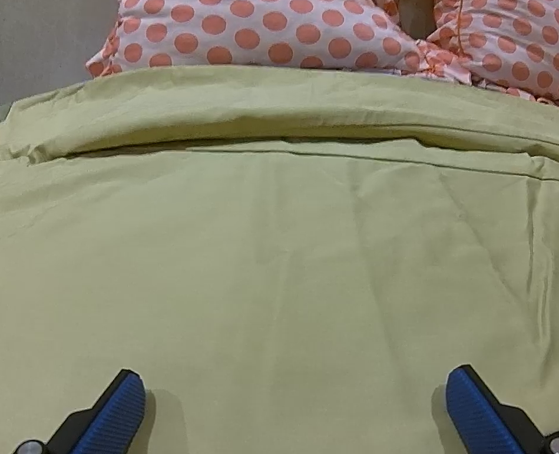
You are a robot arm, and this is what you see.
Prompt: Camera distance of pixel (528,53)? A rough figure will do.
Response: 38 centimetres

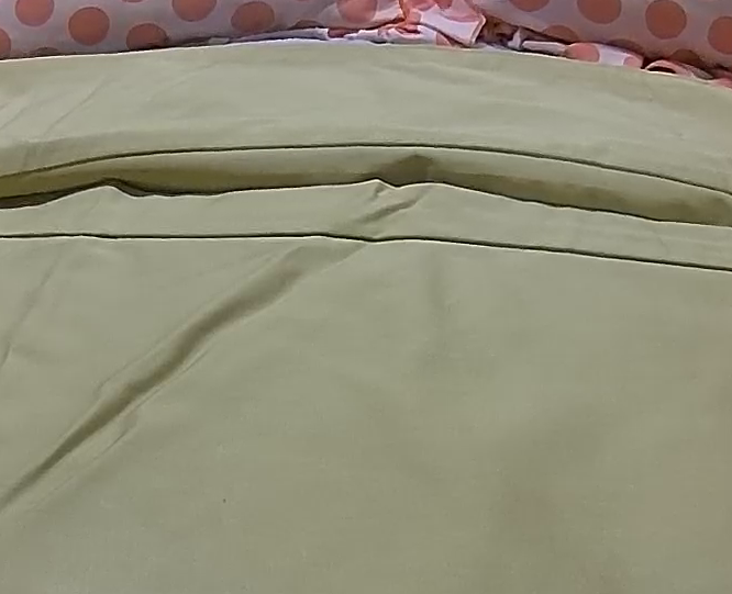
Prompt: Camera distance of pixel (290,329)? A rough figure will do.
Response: 18 centimetres

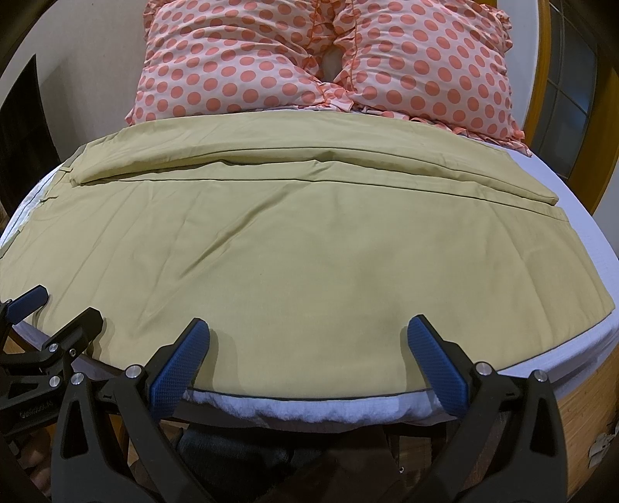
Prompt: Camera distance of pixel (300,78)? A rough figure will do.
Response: 37 centimetres

